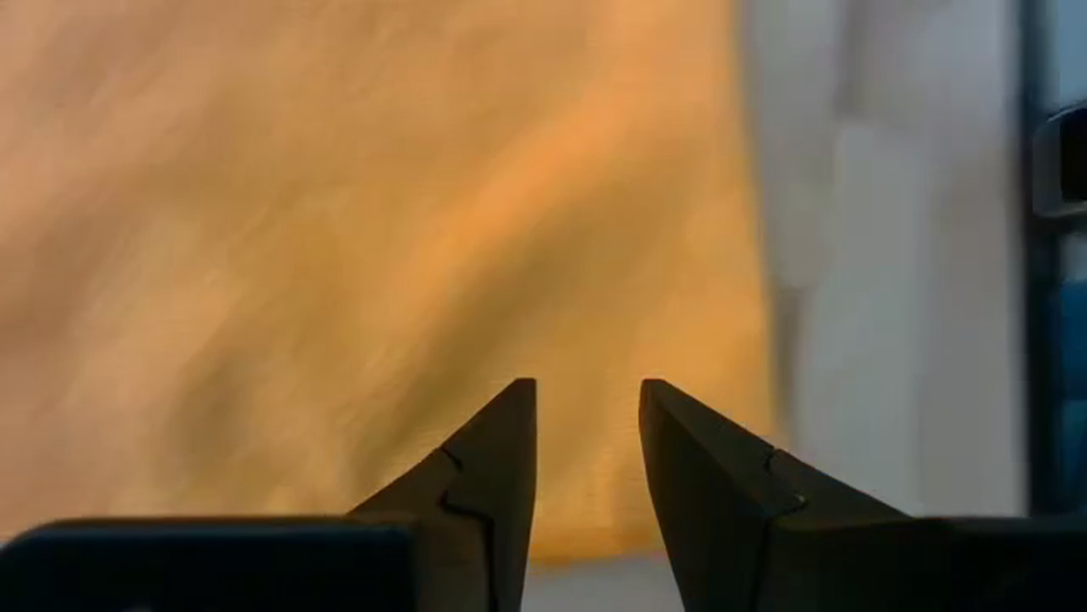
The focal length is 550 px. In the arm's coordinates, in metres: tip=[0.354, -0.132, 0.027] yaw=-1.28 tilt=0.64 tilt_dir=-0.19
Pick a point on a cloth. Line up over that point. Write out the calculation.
Cloth: at (367, 204)
Spot straight below the gripper: (535, 412)
Gap right in the image ≈ -0.047 m
Gap up in the image ≈ 0.053 m
Image right, in the arm's axes = (cos(yaw), sin(yaw)) = (cos(-1.28), sin(-1.28)) = (0.287, -0.958)
Image up, in the arm's axes = (-sin(yaw), cos(yaw)) = (0.958, 0.287)
Move = gap right · image right + gap up · image up = -0.047 · (0.287, -0.958) + 0.053 · (0.958, 0.287) = (0.037, 0.060) m
Target = tip + move = (0.354, -0.132) + (0.037, 0.060) = (0.391, -0.072) m
Distance to move = √(0.037² + 0.060²) = 0.070 m
Already lined up (within 0.02 m)? 0.070 ≥ 0.02, so no
